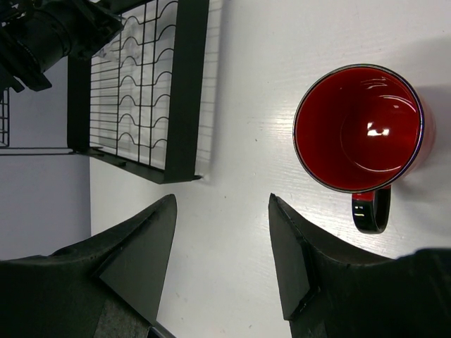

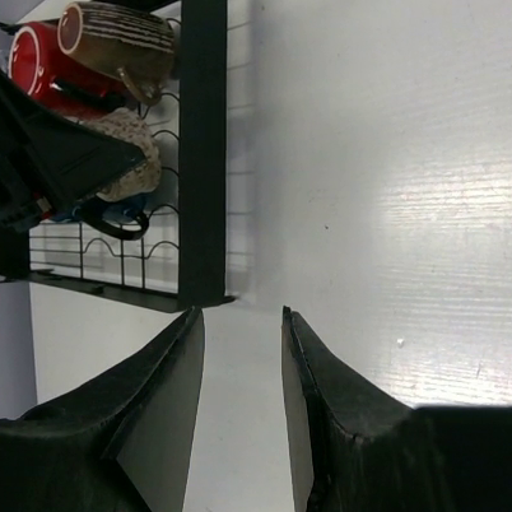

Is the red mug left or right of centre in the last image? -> Left
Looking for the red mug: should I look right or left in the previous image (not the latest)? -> Right
